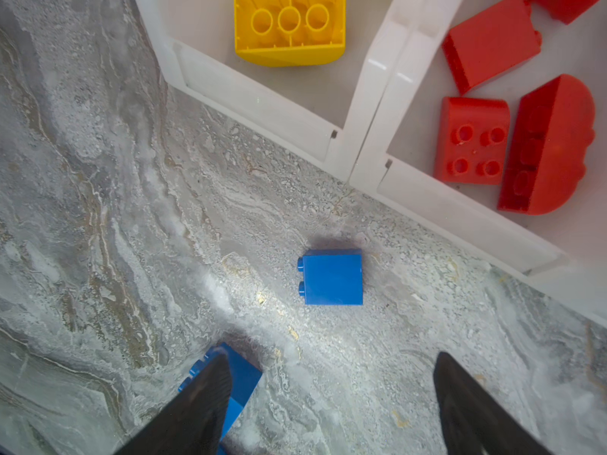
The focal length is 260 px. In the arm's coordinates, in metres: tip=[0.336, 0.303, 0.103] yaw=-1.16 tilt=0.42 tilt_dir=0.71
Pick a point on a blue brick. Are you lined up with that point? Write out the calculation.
Blue brick: pixel (331, 285)
Going straight down, the gripper lands at: (342, 297)
Offset right in the image ≈ -0.007 m
Offset up in the image ≈ 0.007 m
Image right, in the arm's axes = (cos(yaw), sin(yaw)) = (cos(-1.16), sin(-1.16)) = (0.399, -0.917)
Image up, in the arm's axes = (-sin(yaw), cos(yaw)) = (0.917, 0.399)
Move = offset right × image right + offset up × image up = -0.007 × (0.399, -0.917) + 0.007 × (0.917, 0.399) = (0.004, 0.009) m
New position = tip + move = (0.336, 0.303) + (0.004, 0.009) = (0.340, 0.312) m
Distance to move = √(0.004² + 0.009²) = 0.010 m
Lined up (within 0.02 m)? 0.010 < 0.02, so yes
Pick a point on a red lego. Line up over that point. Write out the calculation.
Red lego: pixel (554, 124)
Going straight down, the gripper lands at: (342, 297)
Offset right in the image ≈ 0.104 m
Offset up in the image ≈ 0.092 m
Image right, in the arm's axes = (cos(yaw), sin(yaw)) = (cos(-1.16), sin(-1.16)) = (0.399, -0.917)
Image up, in the arm's axes = (-sin(yaw), cos(yaw)) = (0.917, 0.399)
Move = offset right × image right + offset up × image up = 0.104 × (0.399, -0.917) + 0.092 × (0.917, 0.399) = (0.126, -0.059) m
New position = tip + move = (0.336, 0.303) + (0.126, -0.059) = (0.462, 0.244) m
Distance to move = √(0.126² + (-0.059)²) = 0.139 m
Lined up to begin with (within 0.02 m)? 0.139 ≥ 0.02, so no
